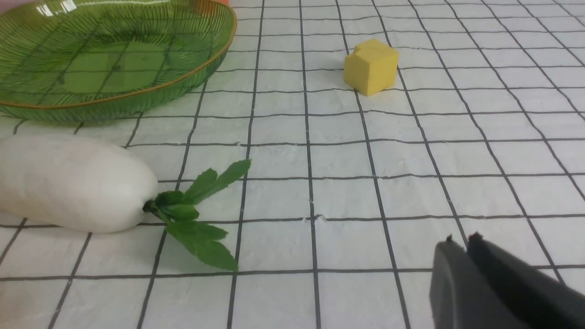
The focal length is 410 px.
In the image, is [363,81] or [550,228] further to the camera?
[363,81]

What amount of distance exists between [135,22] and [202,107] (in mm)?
197

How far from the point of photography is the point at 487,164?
0.326 meters

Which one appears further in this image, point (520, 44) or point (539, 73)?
point (520, 44)

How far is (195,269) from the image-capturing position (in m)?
0.261

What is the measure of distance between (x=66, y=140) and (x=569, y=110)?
41.3 centimetres

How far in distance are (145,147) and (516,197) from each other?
291mm

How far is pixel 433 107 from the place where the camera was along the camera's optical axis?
38.4 centimetres

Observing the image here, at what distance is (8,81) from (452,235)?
430 millimetres

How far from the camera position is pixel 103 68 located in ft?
1.444

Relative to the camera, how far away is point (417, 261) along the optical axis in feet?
0.858

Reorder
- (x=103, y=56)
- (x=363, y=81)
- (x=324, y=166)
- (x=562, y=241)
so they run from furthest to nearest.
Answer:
(x=103, y=56) → (x=363, y=81) → (x=324, y=166) → (x=562, y=241)

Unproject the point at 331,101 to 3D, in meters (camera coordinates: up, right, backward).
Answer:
(0.067, 0.028, -0.392)

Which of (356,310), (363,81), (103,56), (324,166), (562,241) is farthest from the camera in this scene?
(103,56)

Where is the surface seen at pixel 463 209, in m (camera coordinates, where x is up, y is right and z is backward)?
(-0.027, 0.114, -0.292)

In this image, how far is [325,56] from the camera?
454 millimetres

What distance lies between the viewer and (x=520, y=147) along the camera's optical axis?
340 mm

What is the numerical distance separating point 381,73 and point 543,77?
17.1cm

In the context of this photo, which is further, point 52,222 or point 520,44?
point 520,44

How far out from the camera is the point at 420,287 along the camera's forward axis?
9.75 inches

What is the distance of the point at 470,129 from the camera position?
0.359 metres

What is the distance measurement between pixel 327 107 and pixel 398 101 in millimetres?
69

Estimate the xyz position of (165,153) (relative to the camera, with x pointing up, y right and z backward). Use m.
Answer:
(0.015, -0.111, -0.340)
